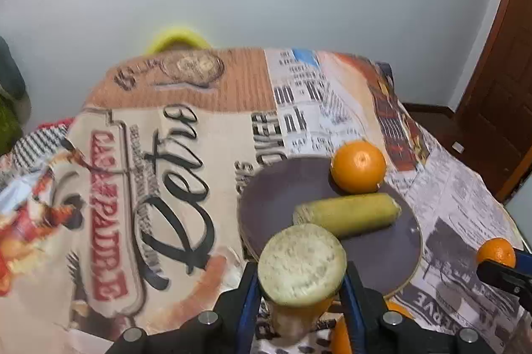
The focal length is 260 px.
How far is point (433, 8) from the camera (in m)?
1.149
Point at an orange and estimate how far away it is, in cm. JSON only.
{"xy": [358, 164], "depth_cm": 27.9}
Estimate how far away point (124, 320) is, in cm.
16.5
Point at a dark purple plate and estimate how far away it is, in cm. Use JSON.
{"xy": [386, 257], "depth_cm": 24.8}
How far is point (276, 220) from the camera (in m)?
0.253
